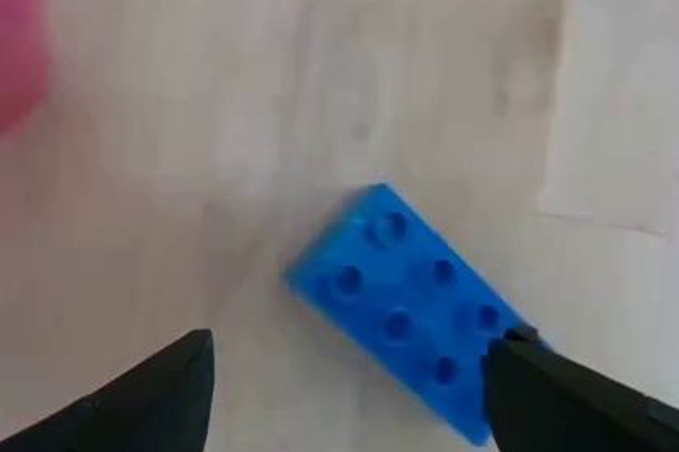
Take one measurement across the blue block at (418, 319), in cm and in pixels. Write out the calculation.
Actual span ~ 3.2 cm
Edge pixels: (380, 363), (467, 264)
Apparent span = sqrt((467 - 380)**2 + (363 - 264)**2) = 132 px
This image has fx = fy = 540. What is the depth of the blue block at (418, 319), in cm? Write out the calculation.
Distance from the camera = focal length * actual span / apparent span = 540 * 3.2 / 132 = 13.1 cm
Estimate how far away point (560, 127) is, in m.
0.157
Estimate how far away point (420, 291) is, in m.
0.125
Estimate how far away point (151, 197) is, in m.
0.132
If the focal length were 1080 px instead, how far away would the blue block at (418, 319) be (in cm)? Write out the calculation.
Distance from the camera = focal length * actual span / apparent span = 1080 * 3.2 / 132 = 26.2 cm
